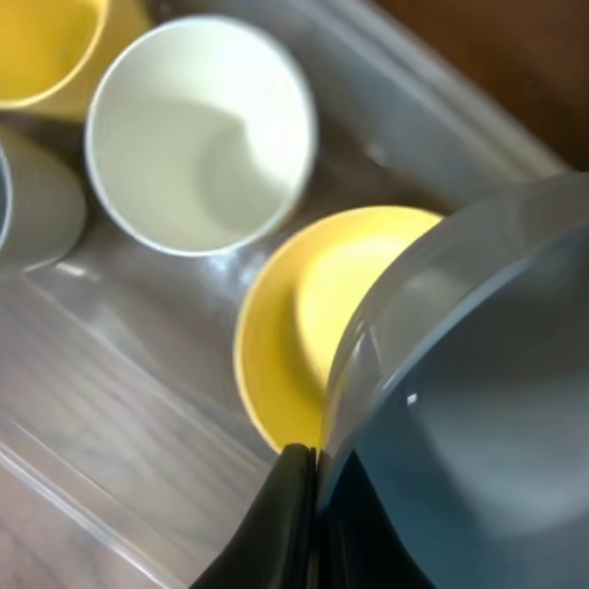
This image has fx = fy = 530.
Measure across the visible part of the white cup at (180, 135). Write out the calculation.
True size ≈ 7.4 cm
Edge pixels: (85, 135), (314, 135)
Size in pixels = 314 - 85 = 229 px
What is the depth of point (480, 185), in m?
0.258
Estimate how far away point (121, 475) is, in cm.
27.6
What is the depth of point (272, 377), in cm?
23.6
